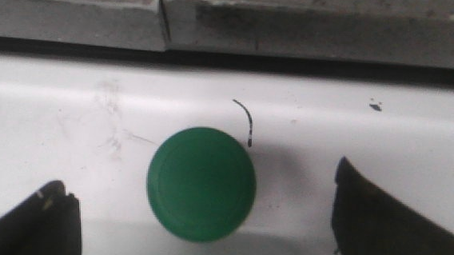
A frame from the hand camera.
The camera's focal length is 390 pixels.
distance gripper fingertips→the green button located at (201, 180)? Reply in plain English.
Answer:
Looks like 0.019 meters.
